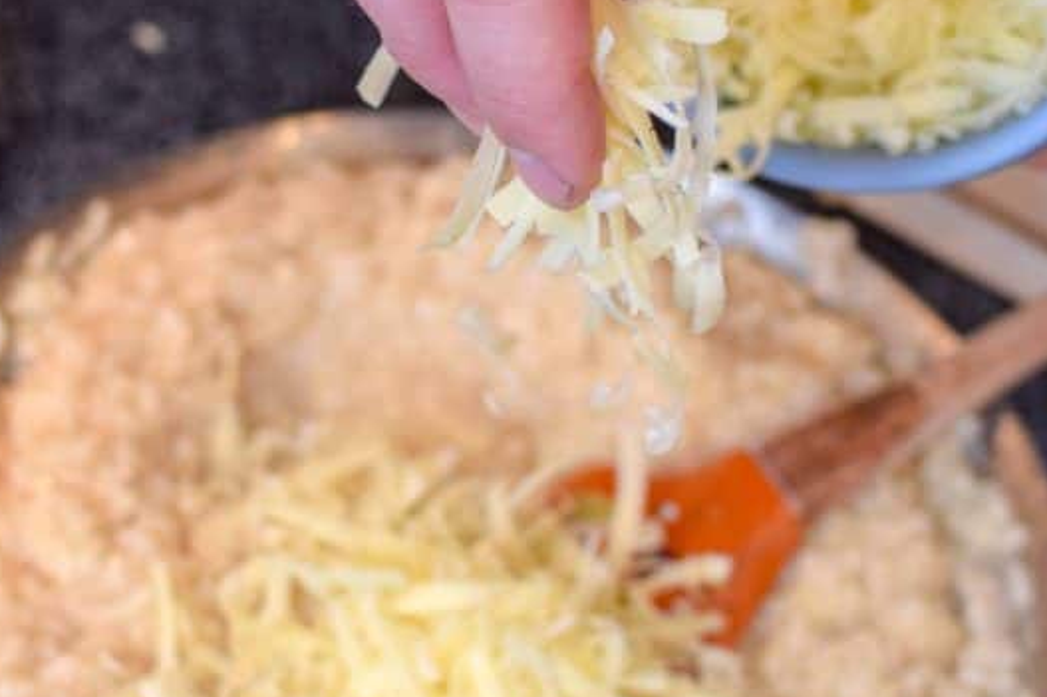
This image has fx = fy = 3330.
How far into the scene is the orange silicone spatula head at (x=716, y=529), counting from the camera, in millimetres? 719 mm.
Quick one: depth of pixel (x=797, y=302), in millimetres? 786 mm.
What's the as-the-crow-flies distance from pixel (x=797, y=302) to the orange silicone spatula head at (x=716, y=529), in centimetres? 8.6 cm.
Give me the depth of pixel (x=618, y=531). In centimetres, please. 71.6 cm.
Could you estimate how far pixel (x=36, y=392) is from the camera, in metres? 0.736 m.
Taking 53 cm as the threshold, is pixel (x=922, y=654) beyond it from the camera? Yes.
